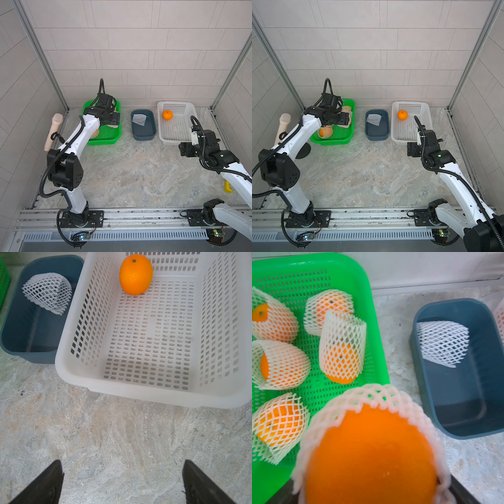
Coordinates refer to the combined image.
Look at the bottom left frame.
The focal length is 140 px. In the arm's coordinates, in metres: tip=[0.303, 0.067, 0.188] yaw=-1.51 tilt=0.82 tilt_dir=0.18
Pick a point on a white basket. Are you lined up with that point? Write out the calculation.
White basket: pixel (165, 393)
Where the gripper would land, going straight down: (133, 450)
Error right in the image ≈ 0.046 m
Error up in the image ≈ 0.066 m
Image right, in the arm's axes = (cos(yaw), sin(yaw)) = (cos(-1.51), sin(-1.51)) = (0.061, -0.998)
Image up, in the arm's axes = (-sin(yaw), cos(yaw)) = (0.998, 0.061)
Move = error right × image right + error up × image up = 0.046 × (0.061, -0.998) + 0.066 × (0.998, 0.061) = (0.069, -0.042) m
Goal = tip + move = (0.303, 0.067) + (0.069, -0.042) = (0.372, 0.025) m
Distance to move = √(0.069² + (-0.042)²) = 0.081 m
Lined up (within 0.02 m)? 0.081 ≥ 0.02, so no
